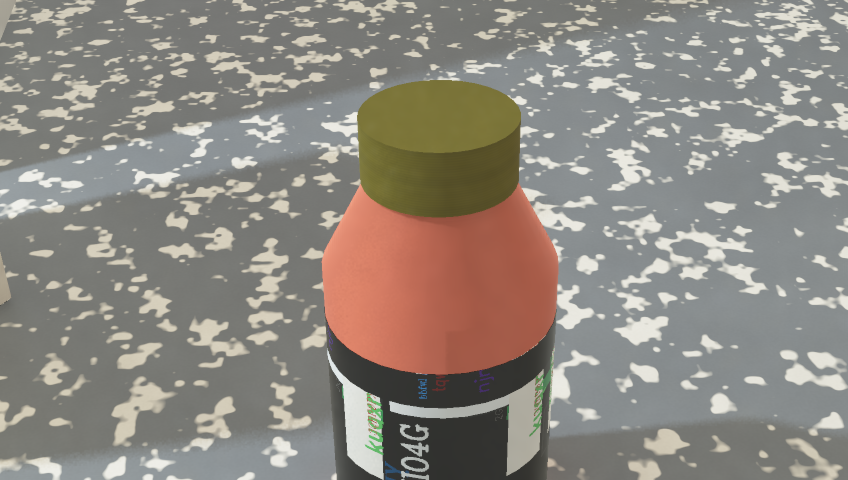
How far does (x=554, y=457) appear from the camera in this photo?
0.940 ft

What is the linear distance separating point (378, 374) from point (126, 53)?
321 millimetres

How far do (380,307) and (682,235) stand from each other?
0.598 ft

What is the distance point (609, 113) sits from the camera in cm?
44.6

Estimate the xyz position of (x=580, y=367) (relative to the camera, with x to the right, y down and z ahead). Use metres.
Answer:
(0.042, 0.034, 0.316)

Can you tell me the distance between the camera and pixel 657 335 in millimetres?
327

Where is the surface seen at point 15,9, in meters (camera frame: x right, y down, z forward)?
(-0.190, -0.107, 0.545)

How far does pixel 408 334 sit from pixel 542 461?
2.08 inches

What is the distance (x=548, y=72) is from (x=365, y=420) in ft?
0.906

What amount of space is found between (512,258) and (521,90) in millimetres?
258

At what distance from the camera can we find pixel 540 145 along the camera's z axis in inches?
16.71

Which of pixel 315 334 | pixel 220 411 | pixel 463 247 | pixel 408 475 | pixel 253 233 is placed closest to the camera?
pixel 463 247

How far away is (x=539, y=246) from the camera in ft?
0.728

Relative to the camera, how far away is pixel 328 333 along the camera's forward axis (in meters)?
0.232

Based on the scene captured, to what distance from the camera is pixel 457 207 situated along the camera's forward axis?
0.208m

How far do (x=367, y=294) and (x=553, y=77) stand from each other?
0.908ft

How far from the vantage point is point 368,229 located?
21.6 cm

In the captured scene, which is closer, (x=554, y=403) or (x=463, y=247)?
(x=463, y=247)

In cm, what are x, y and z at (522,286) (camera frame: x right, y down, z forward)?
(1.8, 0.9, 21.6)

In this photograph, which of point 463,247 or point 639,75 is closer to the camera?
point 463,247

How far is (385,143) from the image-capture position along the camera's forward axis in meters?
0.205

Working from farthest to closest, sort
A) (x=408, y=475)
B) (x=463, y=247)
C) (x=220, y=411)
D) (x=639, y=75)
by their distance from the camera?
(x=639, y=75)
(x=220, y=411)
(x=408, y=475)
(x=463, y=247)

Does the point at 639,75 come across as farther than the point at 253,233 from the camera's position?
Yes
